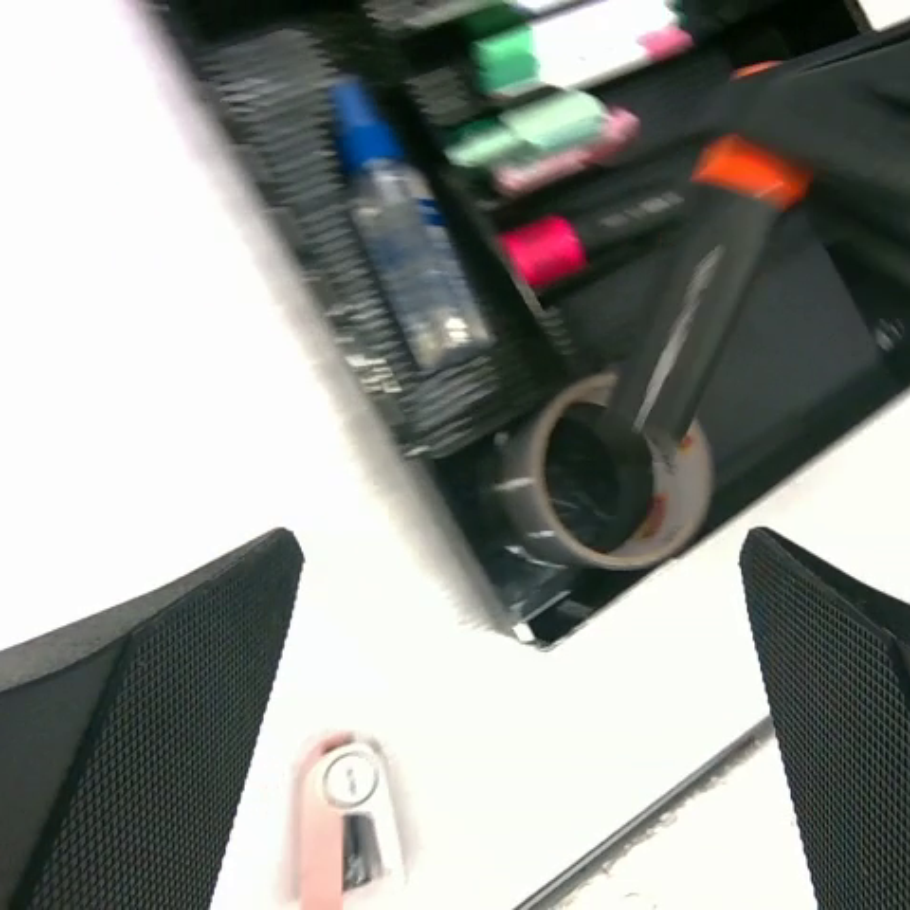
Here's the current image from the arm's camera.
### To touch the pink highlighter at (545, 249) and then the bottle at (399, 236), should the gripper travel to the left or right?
Left.

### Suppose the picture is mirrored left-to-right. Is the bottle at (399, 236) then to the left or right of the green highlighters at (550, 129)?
Right.

